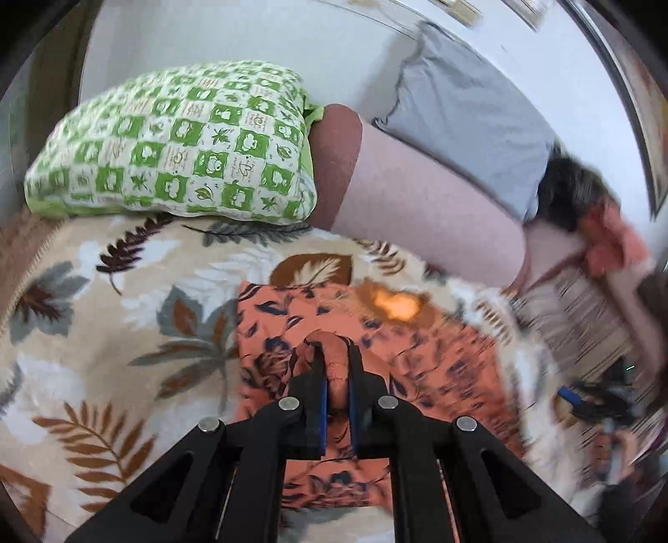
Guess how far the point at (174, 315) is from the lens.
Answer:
25.7 centimeters
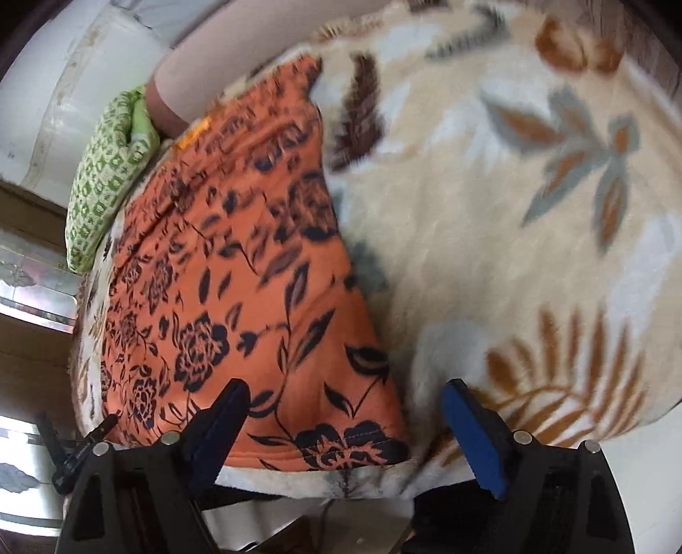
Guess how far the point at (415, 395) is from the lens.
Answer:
12.4 centimeters
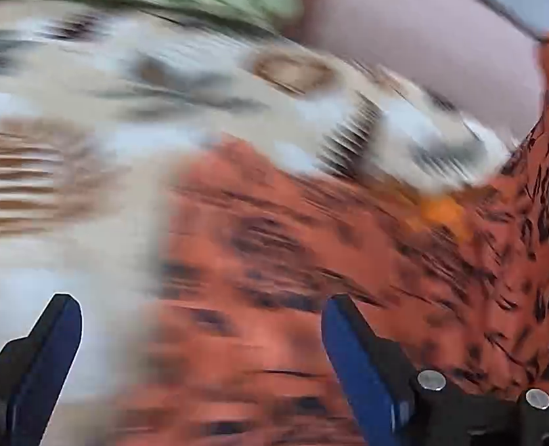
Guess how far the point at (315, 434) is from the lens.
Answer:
20.4 centimeters
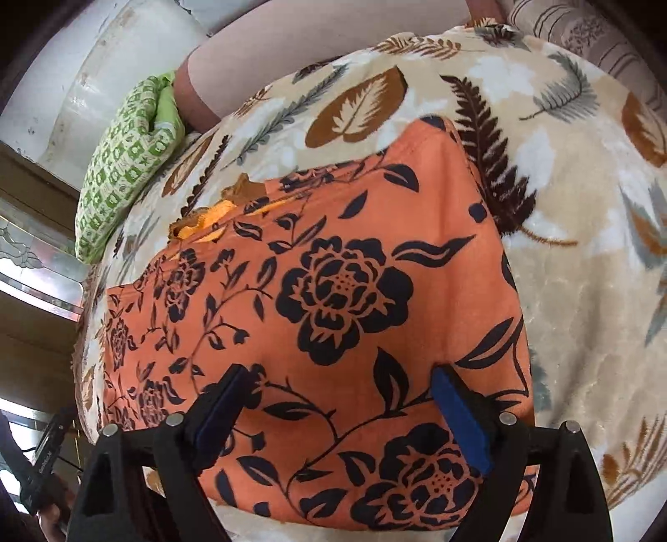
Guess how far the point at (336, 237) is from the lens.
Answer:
15.7 centimeters
